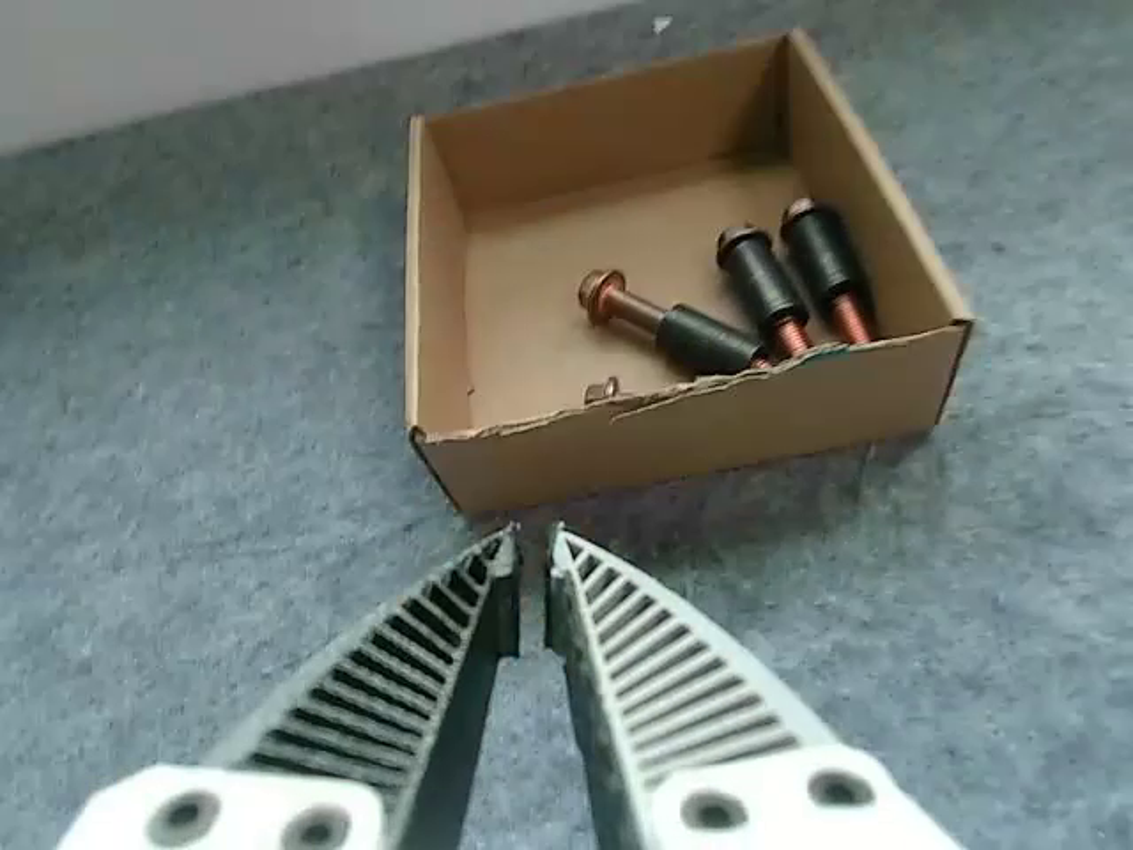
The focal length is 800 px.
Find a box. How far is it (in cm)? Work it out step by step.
Location: (691, 434)
Edges: (405, 316), (919, 220)
Apparent size = sqrt((919 - 405)^2 + (316 - 220)^2) = 523 px
Physical size ≈ 15.1 cm
Distance = focal length * physical size / apparent size = 800 * 15.1 / 523 = 23.1 cm
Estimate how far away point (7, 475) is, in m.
0.317
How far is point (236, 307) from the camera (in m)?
0.348
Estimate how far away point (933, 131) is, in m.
0.319
